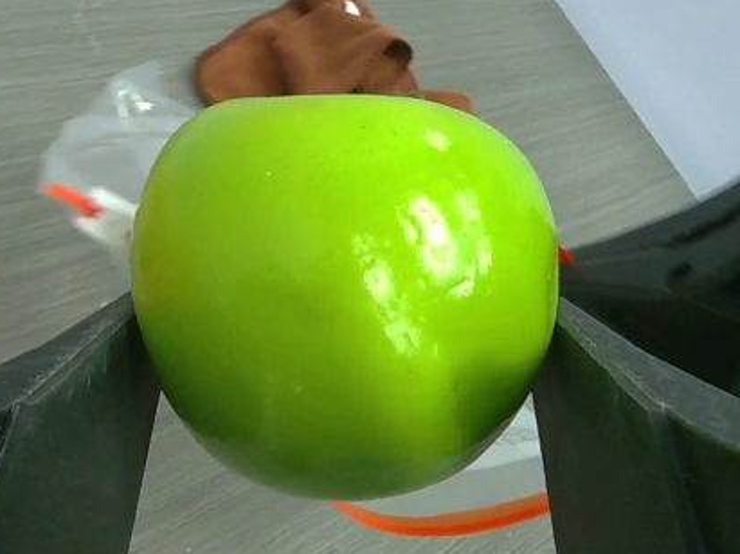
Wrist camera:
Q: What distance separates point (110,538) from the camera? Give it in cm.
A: approximately 11.7 cm
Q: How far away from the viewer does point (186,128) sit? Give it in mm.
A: approximately 113 mm
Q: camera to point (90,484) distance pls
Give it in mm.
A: approximately 107 mm
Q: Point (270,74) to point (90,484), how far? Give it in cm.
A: approximately 43.7 cm
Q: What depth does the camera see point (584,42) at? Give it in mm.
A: approximately 791 mm
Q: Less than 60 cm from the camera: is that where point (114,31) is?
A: yes
